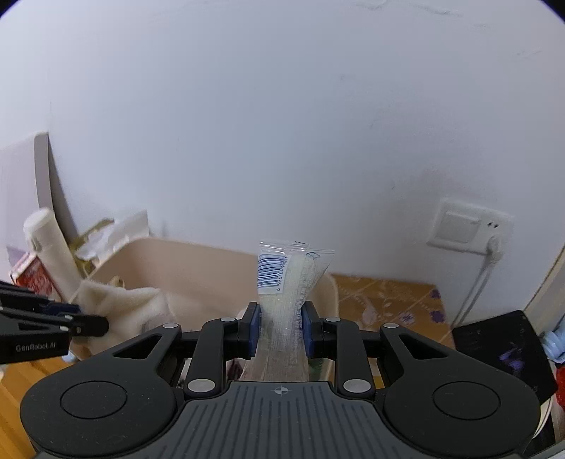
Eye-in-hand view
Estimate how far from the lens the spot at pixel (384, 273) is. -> ~45.6 centimeters
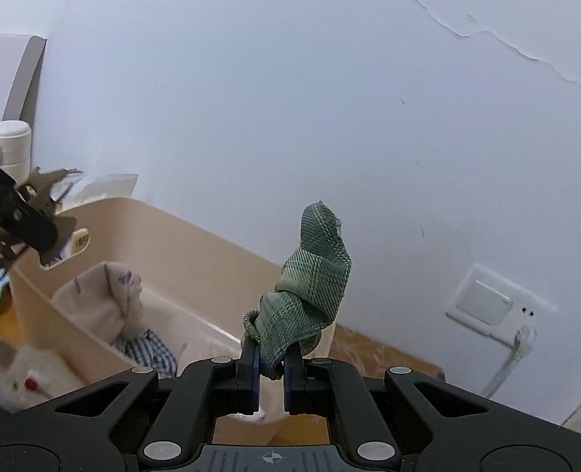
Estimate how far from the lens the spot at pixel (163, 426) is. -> ~6.1 centimeters
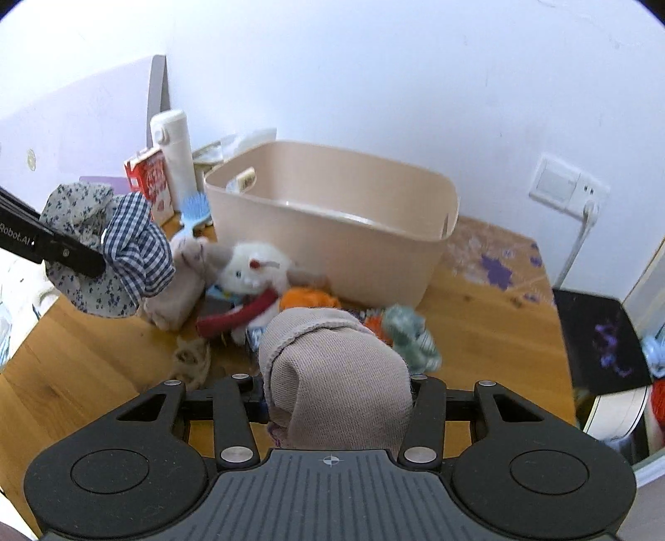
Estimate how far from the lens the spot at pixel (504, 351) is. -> ~33.9 centimeters
